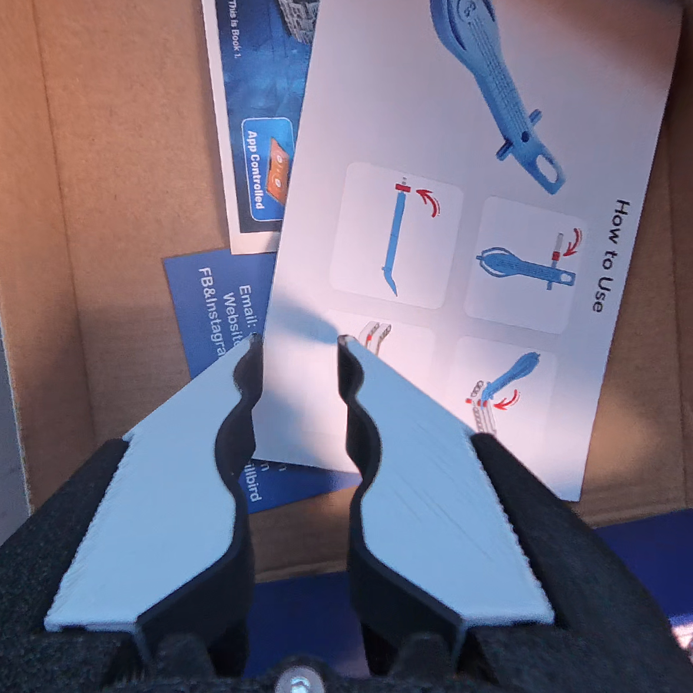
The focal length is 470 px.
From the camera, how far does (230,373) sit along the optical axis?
11.2cm

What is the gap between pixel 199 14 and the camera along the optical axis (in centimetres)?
15.7

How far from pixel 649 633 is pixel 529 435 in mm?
123

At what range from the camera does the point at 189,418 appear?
0.313ft

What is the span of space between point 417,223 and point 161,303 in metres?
0.09

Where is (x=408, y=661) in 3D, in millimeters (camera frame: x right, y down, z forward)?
(7, 39, 55)

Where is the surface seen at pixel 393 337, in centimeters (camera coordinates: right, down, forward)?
(1.5, -0.2, 16.9)

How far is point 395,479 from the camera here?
3.32 inches

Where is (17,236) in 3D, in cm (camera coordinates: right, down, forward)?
(-7.6, -2.5, 10.5)

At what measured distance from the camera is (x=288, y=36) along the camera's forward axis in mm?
160

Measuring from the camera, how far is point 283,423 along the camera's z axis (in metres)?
0.16

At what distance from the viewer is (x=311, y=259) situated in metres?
0.16

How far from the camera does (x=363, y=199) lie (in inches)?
6.48

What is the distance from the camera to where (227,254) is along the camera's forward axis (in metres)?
0.16
